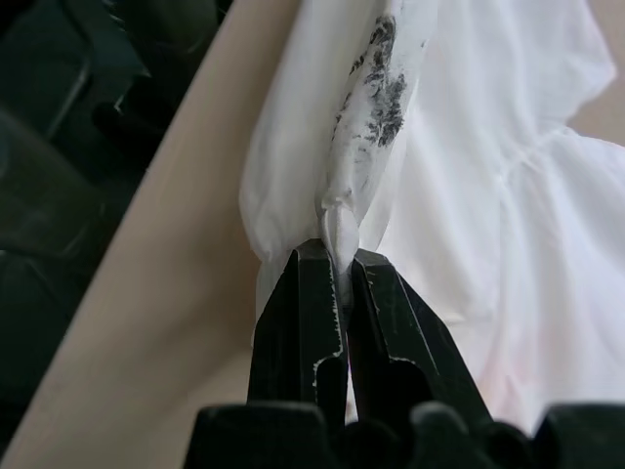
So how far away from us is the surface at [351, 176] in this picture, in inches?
around 3.2 in

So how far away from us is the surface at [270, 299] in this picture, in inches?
around 2.8 in

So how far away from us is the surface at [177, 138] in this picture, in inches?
around 6.8 in

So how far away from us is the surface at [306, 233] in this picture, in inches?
around 3.8 in

